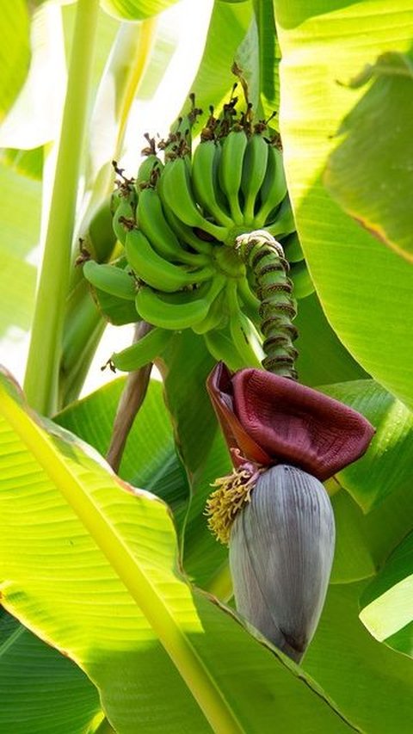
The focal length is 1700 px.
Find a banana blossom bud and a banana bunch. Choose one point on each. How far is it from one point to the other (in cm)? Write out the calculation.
Banana blossom bud: at (280, 497), depth ~ 205.9 cm
Banana bunch: at (200, 231), depth ~ 271.1 cm
Gap in the image plane ~ 38.9 cm
Depth gap = 271.1 - 205.9 = 65.2 cm
Distance = sqrt(gap in the image plane**2 + depth gap**2) = sqrt(38.9**2 + 65.2**2) = 75.9 cm
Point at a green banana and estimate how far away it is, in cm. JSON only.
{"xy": [232, 170], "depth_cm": 265.5}
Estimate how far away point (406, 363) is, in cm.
240.6
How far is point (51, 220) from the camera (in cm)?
293.6
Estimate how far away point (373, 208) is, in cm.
211.7
